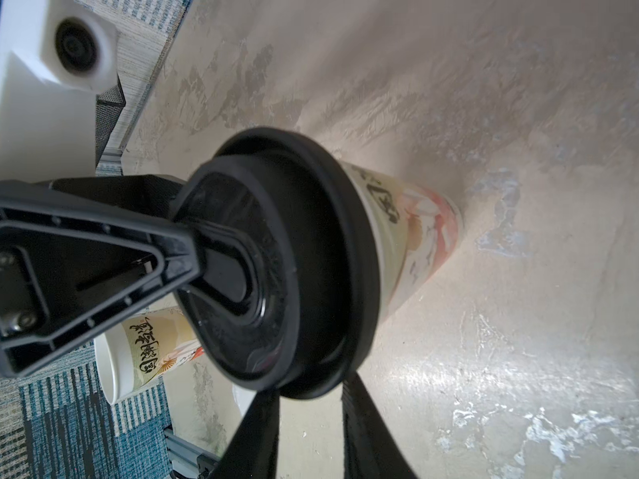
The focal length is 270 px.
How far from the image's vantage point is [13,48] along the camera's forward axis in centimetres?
10.5

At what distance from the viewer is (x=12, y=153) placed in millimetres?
114

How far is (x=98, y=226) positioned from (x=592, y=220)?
252 mm

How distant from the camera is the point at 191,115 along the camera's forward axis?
18.01 inches

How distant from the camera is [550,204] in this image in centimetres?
17.5

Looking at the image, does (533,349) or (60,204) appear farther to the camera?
(533,349)

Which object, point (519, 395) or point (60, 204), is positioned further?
point (519, 395)

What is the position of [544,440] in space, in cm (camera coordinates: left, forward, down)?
(-15.4, 18.9, 12.8)

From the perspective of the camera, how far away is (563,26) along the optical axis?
0.16 m

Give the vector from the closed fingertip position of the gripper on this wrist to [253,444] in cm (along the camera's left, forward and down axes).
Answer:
(1.4, -3.2, -0.4)

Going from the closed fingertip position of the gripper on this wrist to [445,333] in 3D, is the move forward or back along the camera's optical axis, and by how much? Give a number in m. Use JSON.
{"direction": "forward", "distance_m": 0.128}

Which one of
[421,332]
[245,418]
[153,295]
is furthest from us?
[421,332]

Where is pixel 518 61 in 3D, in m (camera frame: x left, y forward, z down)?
(-0.129, 0.177, -0.108)

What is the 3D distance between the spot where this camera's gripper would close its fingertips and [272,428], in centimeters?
2.4

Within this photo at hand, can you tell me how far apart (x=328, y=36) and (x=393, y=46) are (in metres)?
0.07

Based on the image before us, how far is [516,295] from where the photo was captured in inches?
7.53

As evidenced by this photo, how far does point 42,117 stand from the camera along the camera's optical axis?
0.391ft

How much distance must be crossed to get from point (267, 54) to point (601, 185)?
334mm

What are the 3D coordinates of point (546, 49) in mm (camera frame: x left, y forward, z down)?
(-140, 168, -109)

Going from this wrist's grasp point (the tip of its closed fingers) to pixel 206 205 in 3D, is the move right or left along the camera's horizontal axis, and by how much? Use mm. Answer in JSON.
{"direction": "left", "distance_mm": 38}

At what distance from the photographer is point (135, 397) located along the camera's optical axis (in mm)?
694

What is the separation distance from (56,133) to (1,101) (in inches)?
0.79

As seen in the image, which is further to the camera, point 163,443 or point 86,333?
point 163,443

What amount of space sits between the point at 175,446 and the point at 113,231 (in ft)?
2.64

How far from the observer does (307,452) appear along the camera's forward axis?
1.147 ft

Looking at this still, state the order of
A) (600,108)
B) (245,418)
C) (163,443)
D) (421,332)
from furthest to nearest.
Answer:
1. (163,443)
2. (421,332)
3. (600,108)
4. (245,418)

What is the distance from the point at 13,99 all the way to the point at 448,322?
285 millimetres
